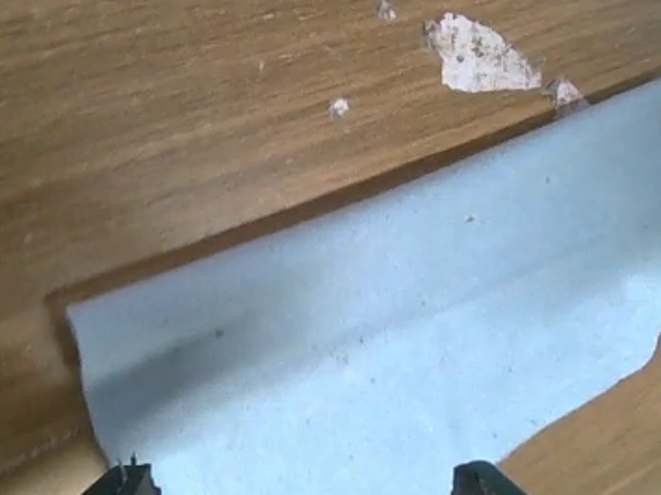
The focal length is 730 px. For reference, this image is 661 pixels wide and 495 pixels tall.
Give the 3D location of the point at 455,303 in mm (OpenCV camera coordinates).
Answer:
(24, 11, 143)

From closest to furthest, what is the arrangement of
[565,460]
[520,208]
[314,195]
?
[314,195]
[520,208]
[565,460]

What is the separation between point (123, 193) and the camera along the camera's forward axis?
0.333 ft

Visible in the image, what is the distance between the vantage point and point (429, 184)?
133 mm

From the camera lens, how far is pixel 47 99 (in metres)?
0.093

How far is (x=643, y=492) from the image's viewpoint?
0.201 m

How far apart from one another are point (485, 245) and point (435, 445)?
0.137ft

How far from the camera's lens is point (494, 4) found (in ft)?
0.434

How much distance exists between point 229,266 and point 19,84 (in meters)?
0.041

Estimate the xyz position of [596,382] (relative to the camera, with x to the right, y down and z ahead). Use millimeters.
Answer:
(63, 32, 176)

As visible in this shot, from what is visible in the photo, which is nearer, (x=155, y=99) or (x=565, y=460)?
(x=155, y=99)

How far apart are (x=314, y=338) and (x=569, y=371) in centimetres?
7.2

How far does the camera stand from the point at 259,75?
0.109m

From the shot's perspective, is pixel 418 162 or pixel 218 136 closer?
pixel 218 136

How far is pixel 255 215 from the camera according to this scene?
114 mm

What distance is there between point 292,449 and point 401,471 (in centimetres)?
2.8

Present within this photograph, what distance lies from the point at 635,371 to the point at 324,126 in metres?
0.114

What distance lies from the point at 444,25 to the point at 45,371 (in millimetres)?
86

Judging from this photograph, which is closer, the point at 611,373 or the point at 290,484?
the point at 290,484

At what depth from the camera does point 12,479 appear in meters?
0.101

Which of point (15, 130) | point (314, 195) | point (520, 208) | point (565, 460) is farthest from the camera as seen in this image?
point (565, 460)

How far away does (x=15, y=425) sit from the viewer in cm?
10.0

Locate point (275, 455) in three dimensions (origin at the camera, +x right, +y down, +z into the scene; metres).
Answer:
(-0.010, 0.036, 0.126)
